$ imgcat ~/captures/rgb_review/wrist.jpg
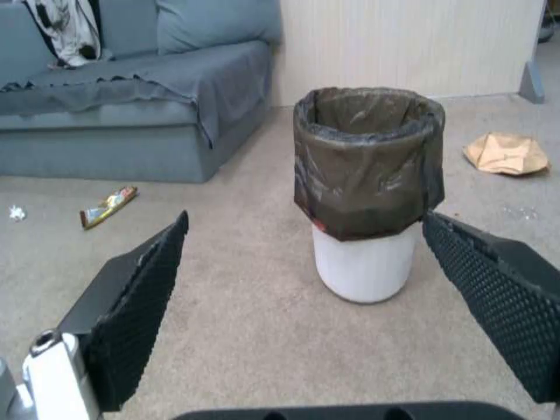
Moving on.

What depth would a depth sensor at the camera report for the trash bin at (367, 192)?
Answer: 18.2 inches
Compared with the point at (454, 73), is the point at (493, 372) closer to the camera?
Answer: yes
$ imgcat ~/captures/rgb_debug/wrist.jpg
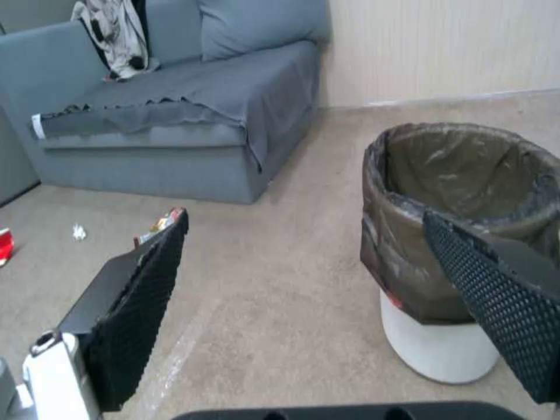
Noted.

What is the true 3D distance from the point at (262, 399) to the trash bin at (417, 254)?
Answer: 12.9 inches
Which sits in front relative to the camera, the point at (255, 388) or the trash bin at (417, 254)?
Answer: the trash bin at (417, 254)
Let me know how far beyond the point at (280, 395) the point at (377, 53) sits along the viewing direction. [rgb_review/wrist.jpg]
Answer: 41.2 inches
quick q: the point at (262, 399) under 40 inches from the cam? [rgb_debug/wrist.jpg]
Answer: yes
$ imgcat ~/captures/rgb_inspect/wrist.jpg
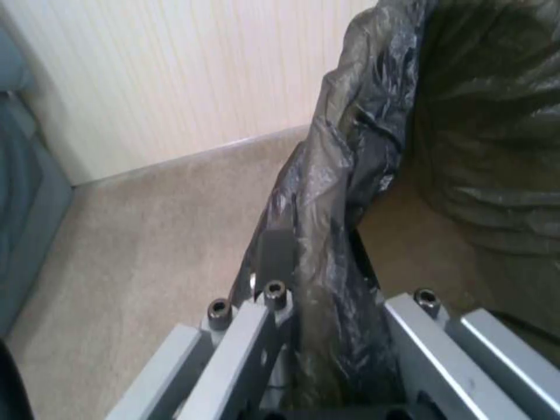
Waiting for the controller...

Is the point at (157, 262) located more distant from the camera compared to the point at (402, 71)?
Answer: yes
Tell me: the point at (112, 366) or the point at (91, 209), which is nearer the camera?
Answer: the point at (112, 366)
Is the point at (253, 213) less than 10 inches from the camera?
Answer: no
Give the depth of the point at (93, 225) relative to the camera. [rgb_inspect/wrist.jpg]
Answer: 31.2 inches
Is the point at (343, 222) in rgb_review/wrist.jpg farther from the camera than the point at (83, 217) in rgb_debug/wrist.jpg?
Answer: no
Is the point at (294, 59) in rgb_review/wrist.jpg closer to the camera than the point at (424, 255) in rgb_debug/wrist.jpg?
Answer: no
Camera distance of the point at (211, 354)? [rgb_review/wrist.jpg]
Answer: 19.5 inches
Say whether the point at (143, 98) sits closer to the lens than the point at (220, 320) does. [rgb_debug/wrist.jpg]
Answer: no
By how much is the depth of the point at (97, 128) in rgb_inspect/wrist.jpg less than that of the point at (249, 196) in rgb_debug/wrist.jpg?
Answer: 8.7 inches
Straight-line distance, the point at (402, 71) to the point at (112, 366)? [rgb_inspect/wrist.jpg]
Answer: 25.1 inches
